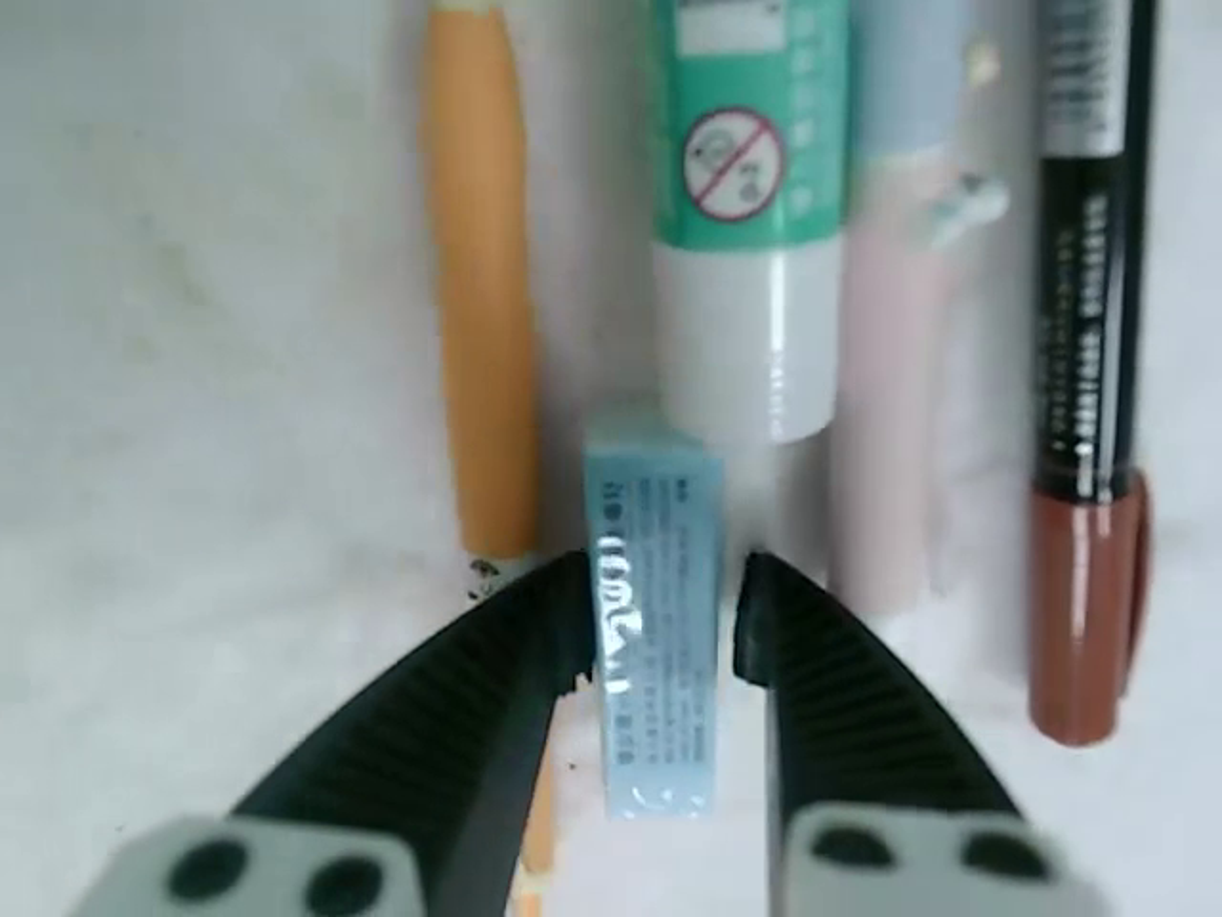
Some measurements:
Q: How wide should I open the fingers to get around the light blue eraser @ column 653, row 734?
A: Approximately 2.0 centimeters.
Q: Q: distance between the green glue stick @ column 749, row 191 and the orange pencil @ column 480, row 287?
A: Roughly 4.1 centimeters.
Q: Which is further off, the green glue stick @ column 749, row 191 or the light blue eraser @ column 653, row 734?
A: The more distant is the light blue eraser.
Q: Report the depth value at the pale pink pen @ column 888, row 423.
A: The camera is 13.3 centimeters from the pale pink pen @ column 888, row 423.
